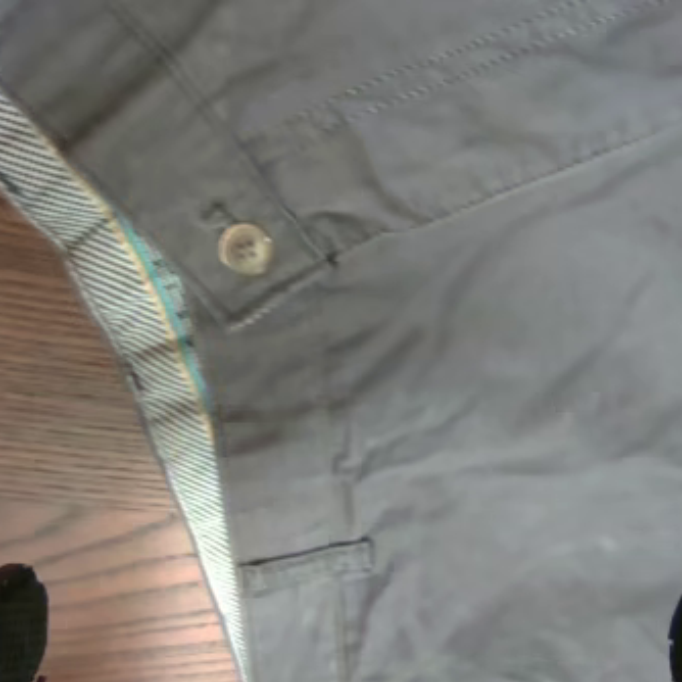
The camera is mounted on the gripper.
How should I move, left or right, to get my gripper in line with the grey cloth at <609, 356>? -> right
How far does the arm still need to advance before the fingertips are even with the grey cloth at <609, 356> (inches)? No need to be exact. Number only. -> 6
